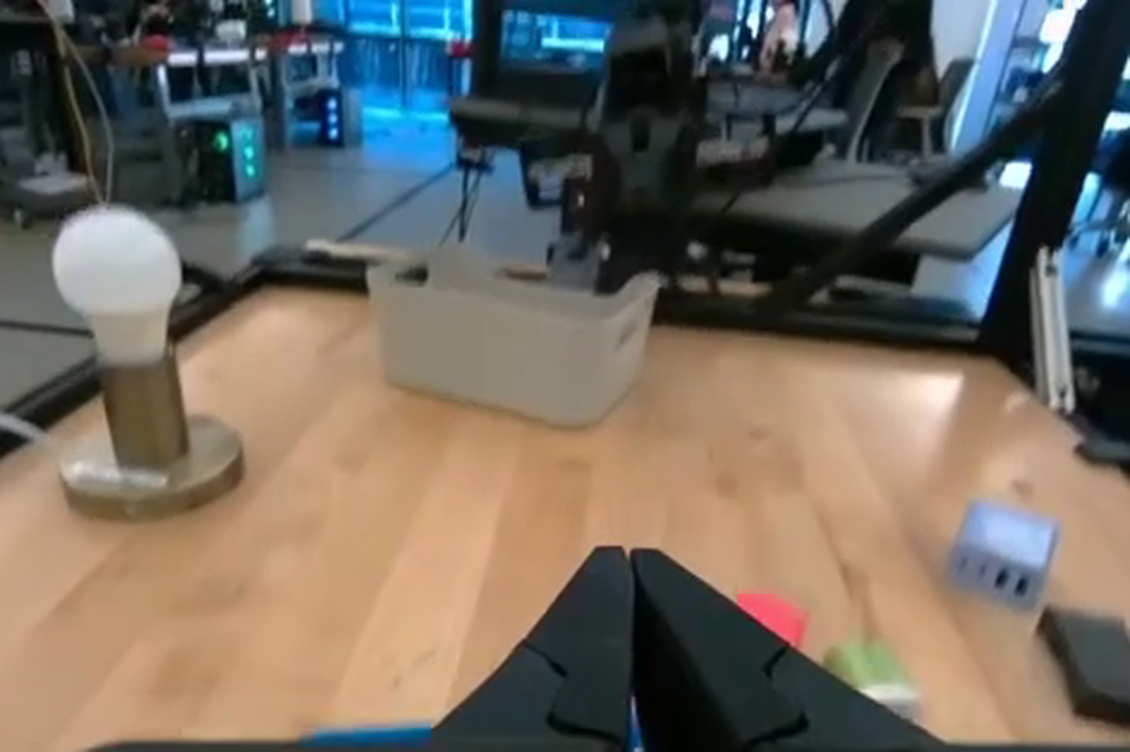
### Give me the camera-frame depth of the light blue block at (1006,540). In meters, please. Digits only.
0.409

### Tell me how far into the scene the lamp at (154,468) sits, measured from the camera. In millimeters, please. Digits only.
434

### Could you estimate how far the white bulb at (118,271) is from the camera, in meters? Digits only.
0.381

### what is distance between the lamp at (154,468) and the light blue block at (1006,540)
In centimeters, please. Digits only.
46.7

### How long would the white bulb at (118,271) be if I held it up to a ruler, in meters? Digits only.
0.079

